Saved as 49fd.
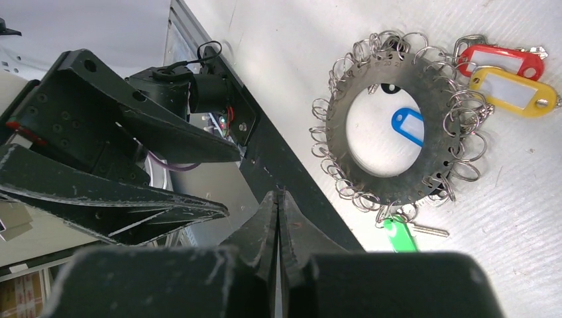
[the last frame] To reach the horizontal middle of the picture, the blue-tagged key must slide left.
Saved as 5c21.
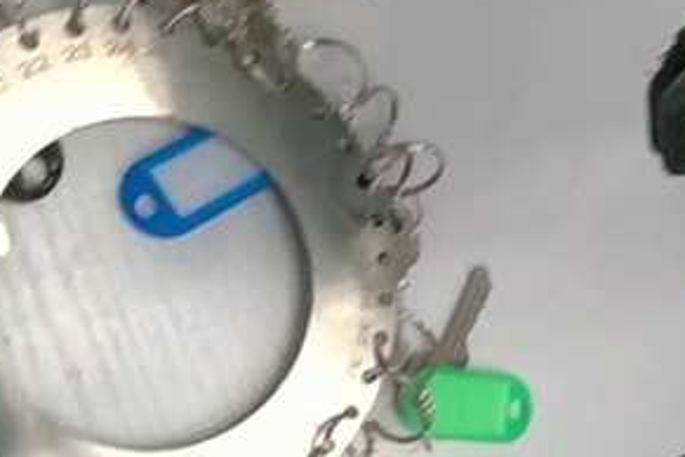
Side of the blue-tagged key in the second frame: left.
